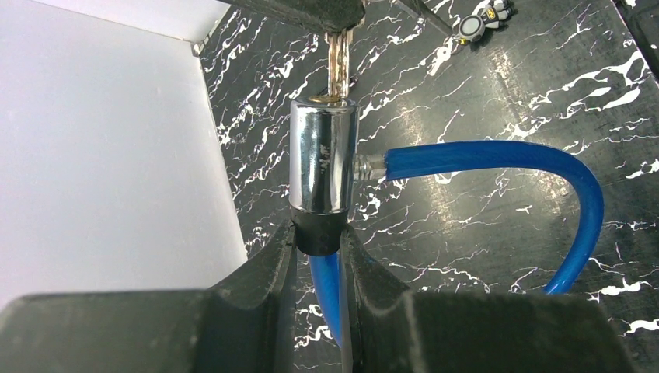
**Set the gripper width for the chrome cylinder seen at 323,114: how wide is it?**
About 23 mm.

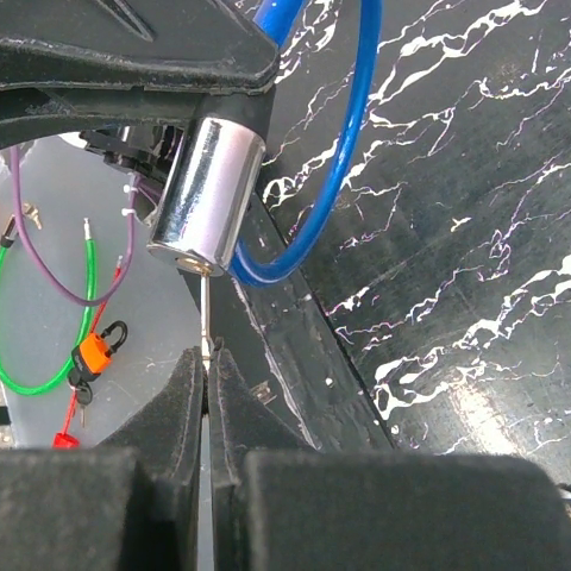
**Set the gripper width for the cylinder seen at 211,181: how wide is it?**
About 22 mm.

